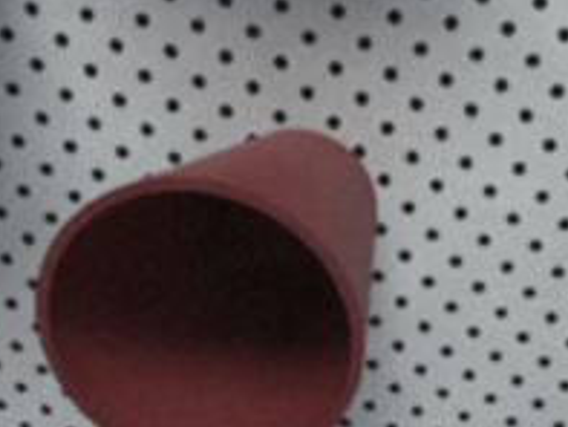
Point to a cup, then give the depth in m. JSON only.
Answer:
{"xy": [217, 304], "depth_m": 0.250}

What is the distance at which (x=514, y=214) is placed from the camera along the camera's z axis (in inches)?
9.89

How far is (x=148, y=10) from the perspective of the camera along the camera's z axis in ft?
0.860

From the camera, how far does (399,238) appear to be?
10.45 inches

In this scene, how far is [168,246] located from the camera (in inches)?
9.46

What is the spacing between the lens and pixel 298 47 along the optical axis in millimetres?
253
